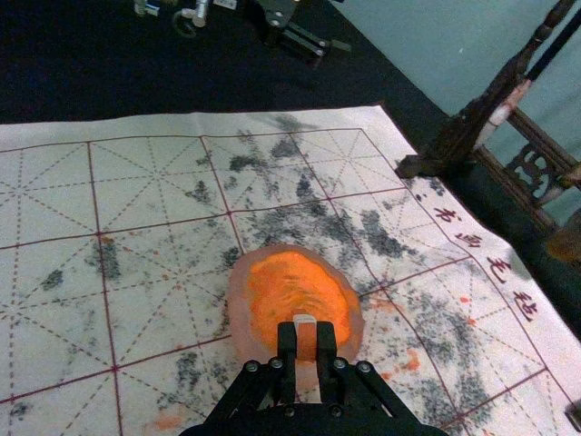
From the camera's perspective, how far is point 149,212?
0.927ft

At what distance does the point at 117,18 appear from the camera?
1.501 feet

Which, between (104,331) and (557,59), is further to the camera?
(557,59)

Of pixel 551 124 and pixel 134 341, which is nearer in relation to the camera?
pixel 134 341

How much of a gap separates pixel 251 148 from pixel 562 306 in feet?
1.05

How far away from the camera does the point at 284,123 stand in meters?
0.40

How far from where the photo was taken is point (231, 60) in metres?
0.46

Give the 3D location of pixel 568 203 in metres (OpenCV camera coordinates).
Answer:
(0.290, -0.016, 0.365)

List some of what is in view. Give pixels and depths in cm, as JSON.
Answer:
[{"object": "ink dish", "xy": [238, 313], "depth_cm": 23.1}, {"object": "block", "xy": [306, 341], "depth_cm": 15.1}]

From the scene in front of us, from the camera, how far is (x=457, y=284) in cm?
29.6

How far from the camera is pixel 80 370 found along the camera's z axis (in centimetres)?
20.3

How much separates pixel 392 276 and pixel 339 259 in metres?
0.05

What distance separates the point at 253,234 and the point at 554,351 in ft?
0.85

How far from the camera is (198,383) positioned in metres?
0.21

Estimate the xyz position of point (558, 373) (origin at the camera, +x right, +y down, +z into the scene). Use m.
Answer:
(0.208, 0.120, 0.272)

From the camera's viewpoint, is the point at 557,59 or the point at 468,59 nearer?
the point at 557,59

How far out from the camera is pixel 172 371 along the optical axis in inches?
8.38

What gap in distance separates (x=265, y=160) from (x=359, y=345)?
198mm
